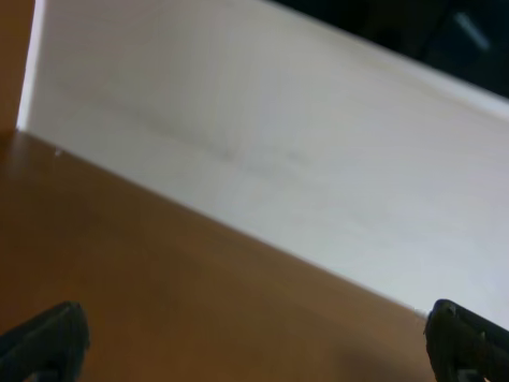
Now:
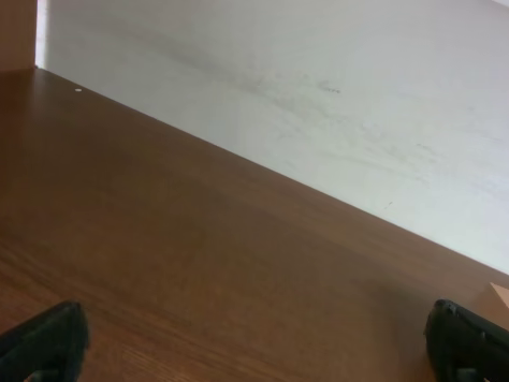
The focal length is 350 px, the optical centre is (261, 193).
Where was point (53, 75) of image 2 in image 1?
[33, 138]
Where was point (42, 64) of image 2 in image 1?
[24, 127]
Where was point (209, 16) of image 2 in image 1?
[188, 91]
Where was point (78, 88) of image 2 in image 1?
[59, 150]
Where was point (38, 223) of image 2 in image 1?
[7, 292]
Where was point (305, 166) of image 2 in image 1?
[276, 229]
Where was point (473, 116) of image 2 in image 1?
[427, 185]
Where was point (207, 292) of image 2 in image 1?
[175, 361]
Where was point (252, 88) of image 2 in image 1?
[226, 155]
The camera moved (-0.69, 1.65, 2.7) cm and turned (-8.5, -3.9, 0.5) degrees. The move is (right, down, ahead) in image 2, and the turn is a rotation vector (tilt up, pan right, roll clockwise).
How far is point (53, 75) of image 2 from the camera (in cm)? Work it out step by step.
Same point in image 1: (33, 138)
Lens distortion: small
With the camera's turn undone = (33, 138) rotated by (8.5, 3.9, -0.5) degrees = (58, 88)
Parallax in y = 88 − 75 = 13 px
Pixels from centre = 88 − 193 = -105 px
Depth = (focal length × move down − pixels from centre × move ahead) ÷ parallax = (350 × 1.65 − (-105) × 2.7) ÷ 13 = (577.5 − (-283.5)) ÷ 13 = 861 ÷ 13 = 66.2 cm
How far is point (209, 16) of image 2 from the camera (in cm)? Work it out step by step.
Same point in image 1: (188, 91)
Lens distortion: small
With the camera's turn undone = (188, 91) rotated by (8.5, 3.9, -0.5) degrees = (208, 34)
Parallax in y = 34 − 16 = 18 px
Pixels from centre = 34 − 193 = -159 px
Depth = (focal length × move down − pixels from centre × move ahead) ÷ parallax = (350 × 1.65 − (-159) × 2.7) ÷ 18 = (577.5 − (-429.3)) ÷ 18 = 1006.8 ÷ 18 = 55.9 cm
